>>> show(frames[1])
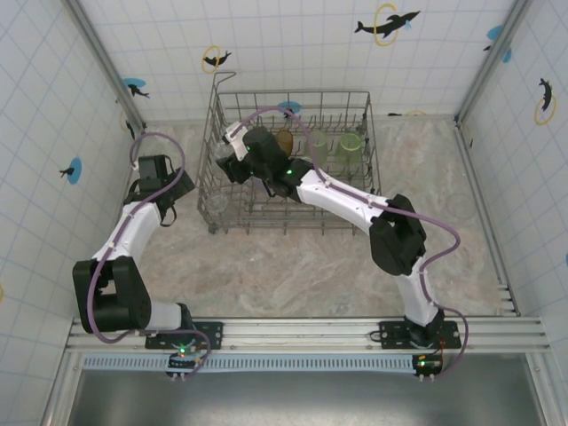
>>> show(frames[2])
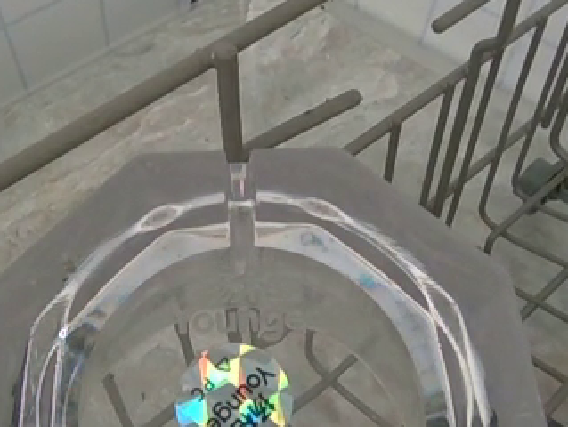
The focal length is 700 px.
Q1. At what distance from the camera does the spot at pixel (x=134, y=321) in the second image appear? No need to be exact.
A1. 9 cm.

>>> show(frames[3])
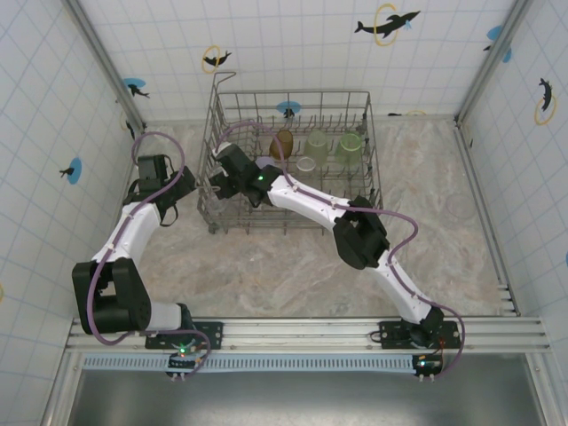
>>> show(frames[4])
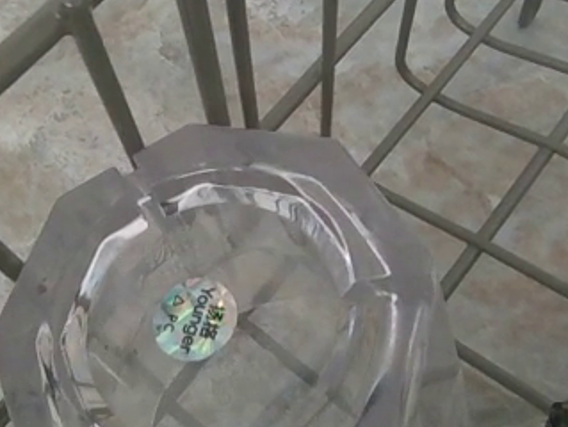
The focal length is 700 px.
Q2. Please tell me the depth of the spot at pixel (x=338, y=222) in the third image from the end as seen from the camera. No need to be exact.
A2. Somewhere near 9 cm.

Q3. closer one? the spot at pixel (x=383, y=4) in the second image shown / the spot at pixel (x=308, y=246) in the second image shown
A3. That's the spot at pixel (x=308, y=246) in the second image shown.

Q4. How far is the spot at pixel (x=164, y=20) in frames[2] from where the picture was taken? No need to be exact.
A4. The spot at pixel (x=164, y=20) in frames[2] sits about 63 cm away.

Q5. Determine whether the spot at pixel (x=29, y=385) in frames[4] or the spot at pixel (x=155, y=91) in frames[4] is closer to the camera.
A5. The spot at pixel (x=29, y=385) in frames[4] is closer.

